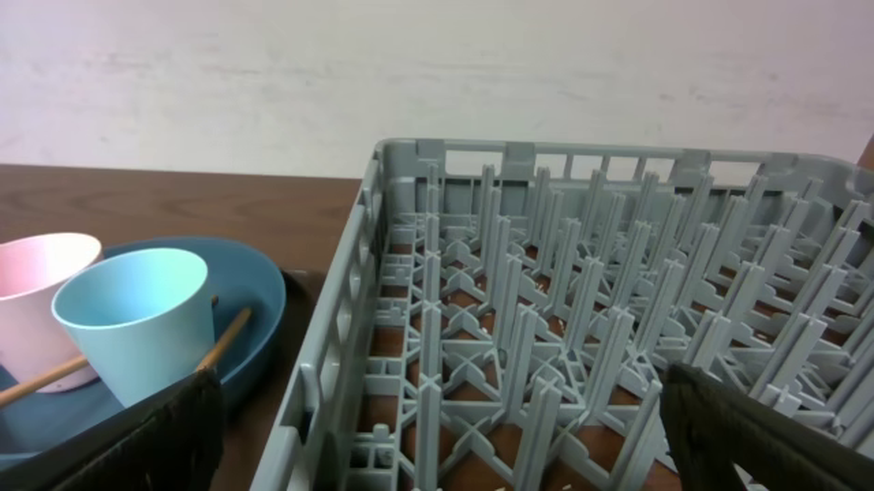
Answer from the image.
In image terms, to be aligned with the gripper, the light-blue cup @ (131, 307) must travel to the right.
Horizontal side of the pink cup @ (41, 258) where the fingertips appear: right
